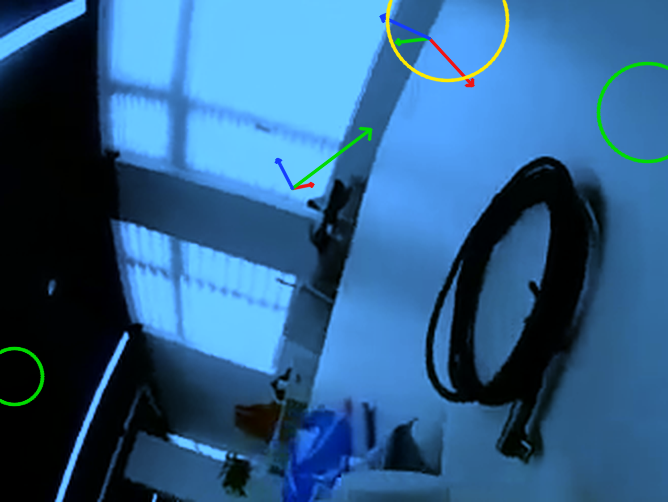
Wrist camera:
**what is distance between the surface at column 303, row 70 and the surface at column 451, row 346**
roughly 247.2 cm

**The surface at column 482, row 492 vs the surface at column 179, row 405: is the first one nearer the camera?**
yes

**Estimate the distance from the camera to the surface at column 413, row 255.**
roughly 48.7 cm

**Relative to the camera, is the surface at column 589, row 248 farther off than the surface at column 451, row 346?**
no

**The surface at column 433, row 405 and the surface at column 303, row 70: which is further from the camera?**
the surface at column 303, row 70

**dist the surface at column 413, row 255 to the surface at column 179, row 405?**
roughly 681.2 cm

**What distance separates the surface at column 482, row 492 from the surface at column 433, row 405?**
roughly 10.0 cm

